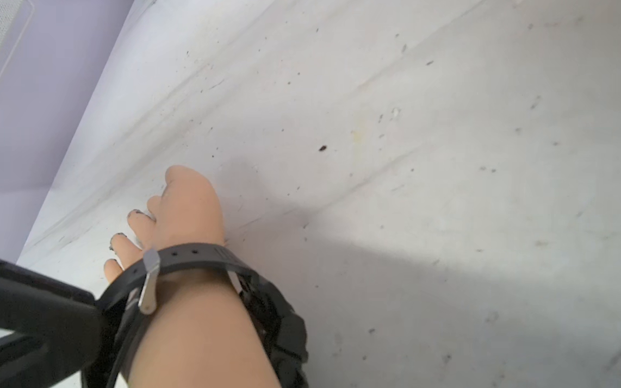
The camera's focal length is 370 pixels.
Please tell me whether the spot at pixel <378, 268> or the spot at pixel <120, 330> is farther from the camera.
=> The spot at pixel <378, 268>
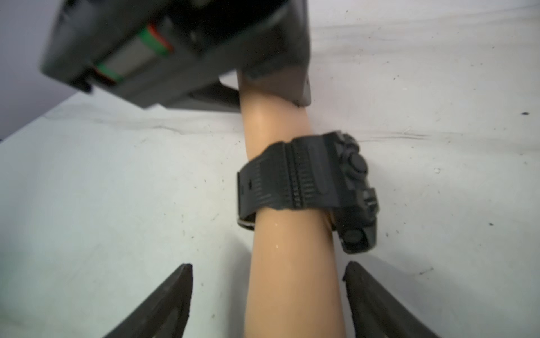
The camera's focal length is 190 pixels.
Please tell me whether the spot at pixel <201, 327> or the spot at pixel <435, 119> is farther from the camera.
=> The spot at pixel <435, 119>
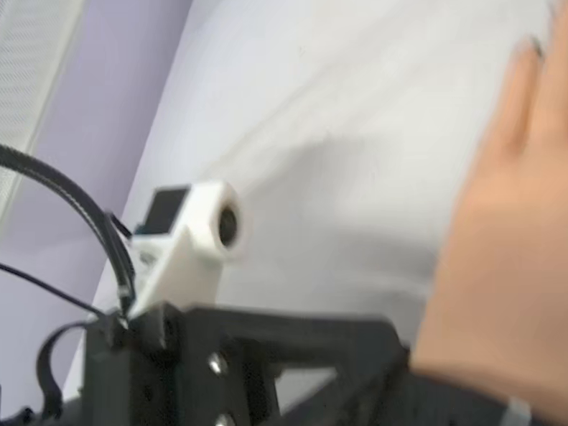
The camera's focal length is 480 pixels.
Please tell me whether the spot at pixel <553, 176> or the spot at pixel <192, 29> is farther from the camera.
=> The spot at pixel <192, 29>
